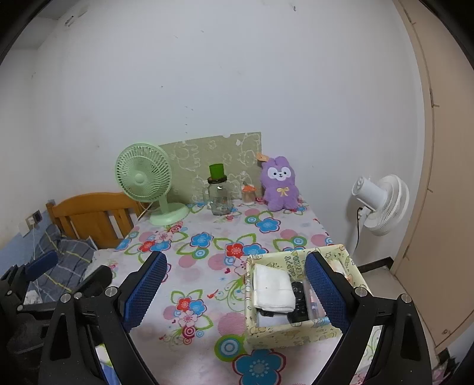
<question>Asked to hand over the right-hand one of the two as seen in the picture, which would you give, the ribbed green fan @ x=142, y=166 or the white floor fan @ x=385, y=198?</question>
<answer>the white floor fan</answer>
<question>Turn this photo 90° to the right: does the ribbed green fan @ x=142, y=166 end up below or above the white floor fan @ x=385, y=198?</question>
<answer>above</answer>
